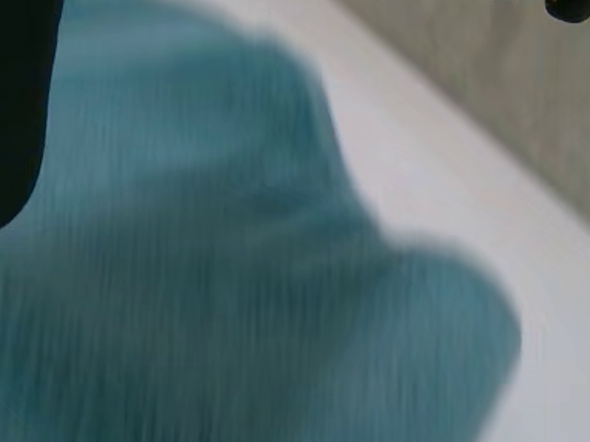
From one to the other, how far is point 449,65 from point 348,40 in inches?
4.42

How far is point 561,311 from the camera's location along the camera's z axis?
1.428 ft

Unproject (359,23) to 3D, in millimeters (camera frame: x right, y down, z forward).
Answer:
(73, -223, 667)

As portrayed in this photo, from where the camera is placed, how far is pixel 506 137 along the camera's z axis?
617mm

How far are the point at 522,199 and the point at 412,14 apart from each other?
0.238 metres

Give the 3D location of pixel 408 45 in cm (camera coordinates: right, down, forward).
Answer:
(12.6, -19.4, 65.2)

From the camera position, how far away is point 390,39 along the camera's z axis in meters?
0.662

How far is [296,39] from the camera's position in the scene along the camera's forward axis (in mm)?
545

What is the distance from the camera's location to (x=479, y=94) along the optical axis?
622mm

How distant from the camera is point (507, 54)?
23.46 inches

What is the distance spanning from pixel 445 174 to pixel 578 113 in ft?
0.584

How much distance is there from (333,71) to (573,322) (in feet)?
0.928

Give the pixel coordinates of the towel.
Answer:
(184,347)

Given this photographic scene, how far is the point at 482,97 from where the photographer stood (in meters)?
0.621

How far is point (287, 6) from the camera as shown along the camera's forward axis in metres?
0.593
